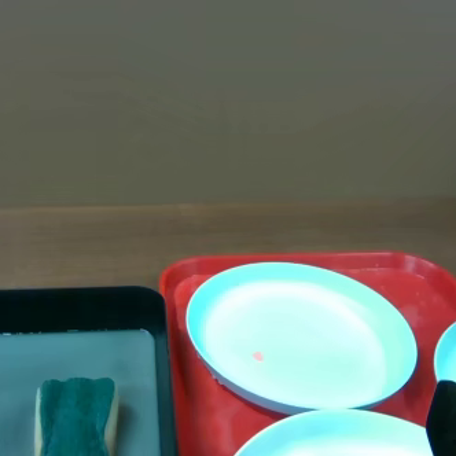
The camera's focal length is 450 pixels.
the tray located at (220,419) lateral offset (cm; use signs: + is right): +1.0
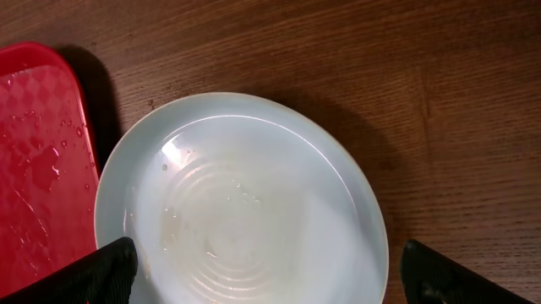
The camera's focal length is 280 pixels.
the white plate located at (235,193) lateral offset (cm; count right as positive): -2.2
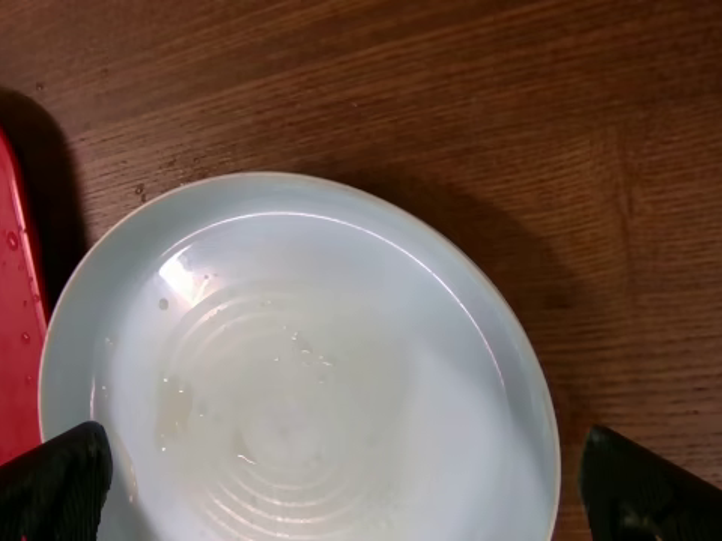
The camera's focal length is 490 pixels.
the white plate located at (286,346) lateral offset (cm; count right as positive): -2.2
